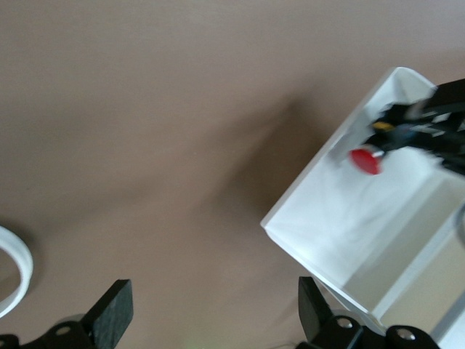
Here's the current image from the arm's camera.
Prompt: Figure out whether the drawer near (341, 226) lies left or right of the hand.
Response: Hmm, right.

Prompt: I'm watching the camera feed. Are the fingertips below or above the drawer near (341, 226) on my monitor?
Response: In the photo, the fingertips are below the drawer near (341, 226).

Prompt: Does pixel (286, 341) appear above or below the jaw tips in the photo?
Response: In the photo, pixel (286, 341) is below the jaw tips.

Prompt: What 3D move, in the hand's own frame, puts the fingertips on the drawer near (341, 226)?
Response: The gripper should go 0.164 meters right, 0.030 meters down and 0.242 meters forward.

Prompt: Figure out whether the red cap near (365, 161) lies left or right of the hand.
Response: Hmm, right.

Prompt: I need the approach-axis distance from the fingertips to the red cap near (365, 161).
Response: Something like 0.187 meters.

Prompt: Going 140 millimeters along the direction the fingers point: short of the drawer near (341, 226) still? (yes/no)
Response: Yes

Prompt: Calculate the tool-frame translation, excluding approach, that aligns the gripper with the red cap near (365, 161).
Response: Shift 0.170 meters right and 0.067 meters up.

